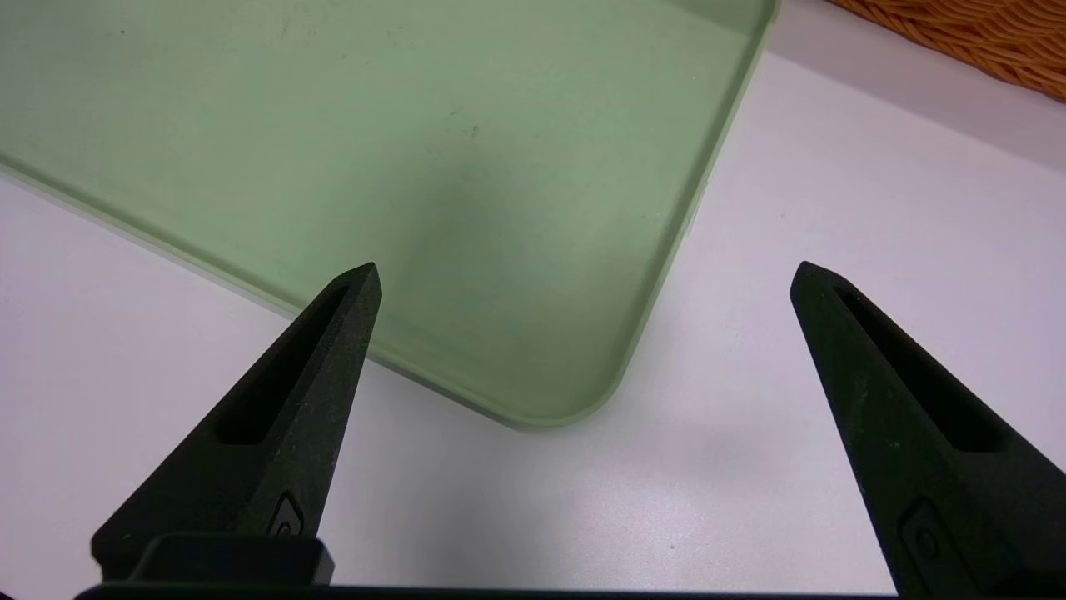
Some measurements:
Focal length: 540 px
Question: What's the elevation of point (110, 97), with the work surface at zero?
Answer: It's 0.0 cm up.

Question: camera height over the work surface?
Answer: It's 23.3 cm up.

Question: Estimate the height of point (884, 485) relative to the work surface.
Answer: Its height is 14.7 cm.

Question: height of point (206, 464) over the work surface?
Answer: Its height is 16.1 cm.

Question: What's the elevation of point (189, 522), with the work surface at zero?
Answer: Its height is 16.7 cm.

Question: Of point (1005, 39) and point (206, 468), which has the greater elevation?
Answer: It's point (206, 468).

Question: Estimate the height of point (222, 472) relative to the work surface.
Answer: Its height is 16.2 cm.

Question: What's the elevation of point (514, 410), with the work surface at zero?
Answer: It's 0.0 cm up.

